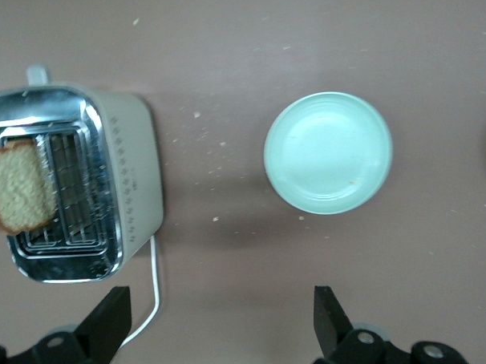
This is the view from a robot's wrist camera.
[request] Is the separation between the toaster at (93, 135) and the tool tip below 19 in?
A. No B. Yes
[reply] B
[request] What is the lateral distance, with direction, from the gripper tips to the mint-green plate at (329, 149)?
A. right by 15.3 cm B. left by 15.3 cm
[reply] A
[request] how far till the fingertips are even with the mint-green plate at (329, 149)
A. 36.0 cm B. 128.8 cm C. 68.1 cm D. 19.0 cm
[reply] A
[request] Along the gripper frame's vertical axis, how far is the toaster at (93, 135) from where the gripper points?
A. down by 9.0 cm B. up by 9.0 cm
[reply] B
